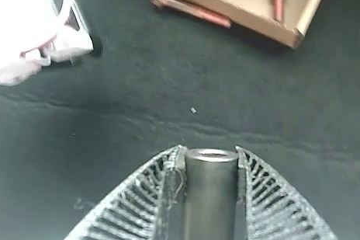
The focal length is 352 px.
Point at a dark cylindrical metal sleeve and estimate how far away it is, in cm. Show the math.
Location: (211, 211)
Edge pixels: (184, 206), (235, 208)
Size in pixels = sqrt((235 - 184)**2 + (208 - 206)**2) = 51 px
Physical size ~ 1.9 cm
Depth = focal length * physical size / size in pixels = 352 * 1.9 / 51 = 13.1 cm
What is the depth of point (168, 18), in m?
0.35
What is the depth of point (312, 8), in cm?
28.7
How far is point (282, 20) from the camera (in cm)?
32.5
